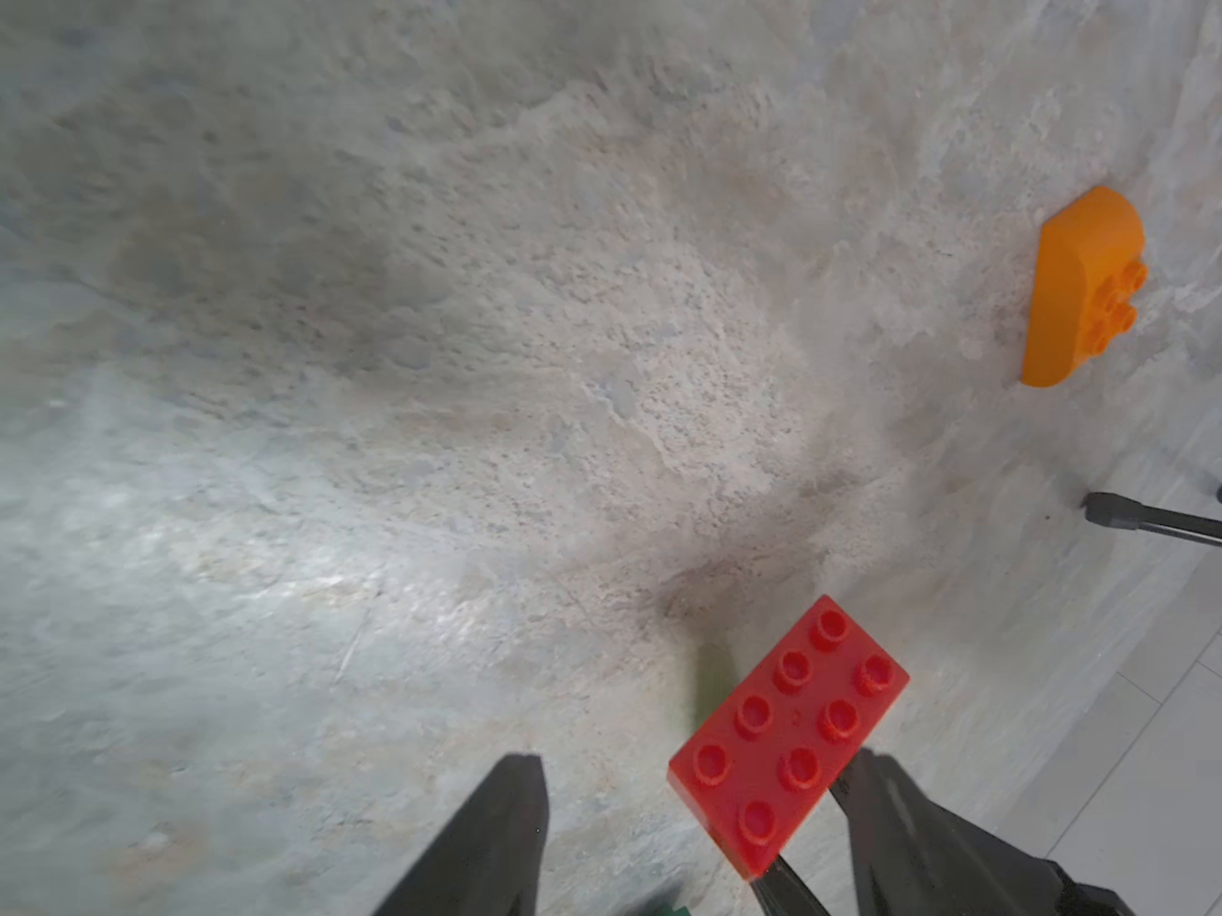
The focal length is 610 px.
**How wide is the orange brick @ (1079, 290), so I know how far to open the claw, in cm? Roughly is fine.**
3 cm

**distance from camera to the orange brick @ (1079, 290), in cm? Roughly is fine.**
20 cm

